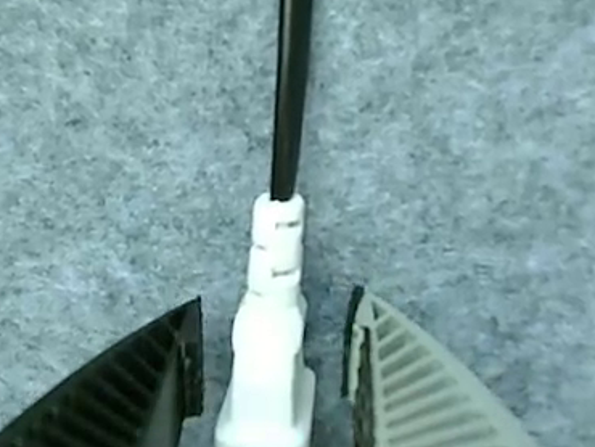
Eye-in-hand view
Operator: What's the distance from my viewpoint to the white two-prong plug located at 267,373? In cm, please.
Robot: 13.9
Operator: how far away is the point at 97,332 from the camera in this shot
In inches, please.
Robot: 6.3
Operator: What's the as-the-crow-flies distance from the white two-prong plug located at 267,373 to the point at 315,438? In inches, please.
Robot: 1.3
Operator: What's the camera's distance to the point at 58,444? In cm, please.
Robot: 9.6
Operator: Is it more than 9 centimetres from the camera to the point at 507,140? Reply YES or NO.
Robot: YES
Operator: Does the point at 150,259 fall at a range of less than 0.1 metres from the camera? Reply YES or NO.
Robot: NO
